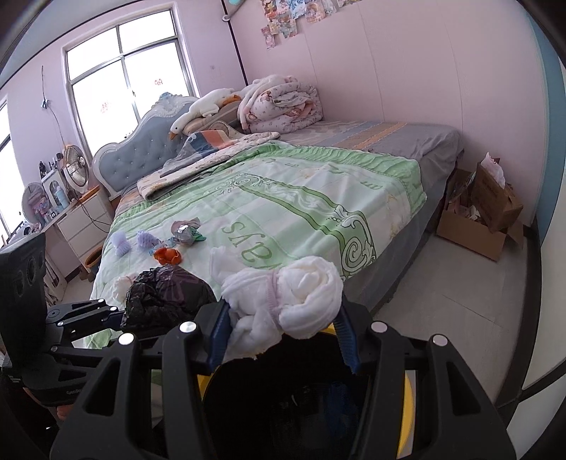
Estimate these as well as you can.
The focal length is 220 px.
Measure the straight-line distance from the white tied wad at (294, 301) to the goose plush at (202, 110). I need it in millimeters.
Straight line: 2165 millimeters.
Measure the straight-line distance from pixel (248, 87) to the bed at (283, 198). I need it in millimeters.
Straight line: 2003 millimeters.
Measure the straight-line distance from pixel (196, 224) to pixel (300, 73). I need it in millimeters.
Straight line: 1845 millimeters.
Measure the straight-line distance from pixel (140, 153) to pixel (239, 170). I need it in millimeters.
Straight line: 1605 millimeters.
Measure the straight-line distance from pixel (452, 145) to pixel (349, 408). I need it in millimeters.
Straight line: 1148 millimeters.
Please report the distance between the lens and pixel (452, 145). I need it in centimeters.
I'd say 78.1 centimeters.
